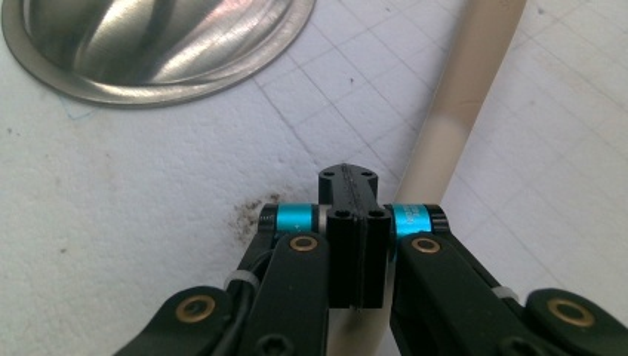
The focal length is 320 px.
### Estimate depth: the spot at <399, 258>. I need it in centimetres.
7 centimetres

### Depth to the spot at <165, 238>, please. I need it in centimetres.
11 centimetres

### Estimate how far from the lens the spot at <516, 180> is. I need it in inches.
5 inches

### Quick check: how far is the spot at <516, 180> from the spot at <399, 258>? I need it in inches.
3 inches

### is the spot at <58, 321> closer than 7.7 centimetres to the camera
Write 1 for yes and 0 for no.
0

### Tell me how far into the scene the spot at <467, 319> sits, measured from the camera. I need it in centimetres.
5 centimetres

